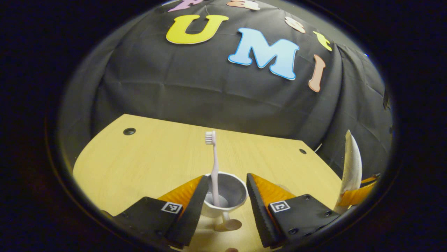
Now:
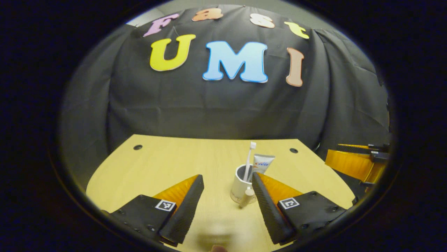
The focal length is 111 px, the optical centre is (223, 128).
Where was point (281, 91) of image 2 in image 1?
[302, 92]
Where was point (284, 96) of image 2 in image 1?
[303, 98]
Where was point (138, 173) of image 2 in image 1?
[131, 171]
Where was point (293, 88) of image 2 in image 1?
[312, 92]
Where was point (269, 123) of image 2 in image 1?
[282, 121]
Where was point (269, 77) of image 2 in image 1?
[296, 77]
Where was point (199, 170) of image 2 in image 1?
[222, 168]
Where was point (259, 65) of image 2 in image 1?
[289, 63]
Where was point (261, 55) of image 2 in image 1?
[293, 54]
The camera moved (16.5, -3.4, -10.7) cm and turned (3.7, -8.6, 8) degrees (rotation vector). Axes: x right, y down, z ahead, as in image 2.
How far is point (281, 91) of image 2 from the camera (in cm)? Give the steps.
Match in image 1: (302, 92)
Lens distortion: too large to triangulate
Depth by eye ~ 57.9 cm
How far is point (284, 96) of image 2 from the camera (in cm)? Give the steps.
Match in image 1: (303, 98)
Lens distortion: too large to triangulate
Depth by eye ~ 58.7 cm
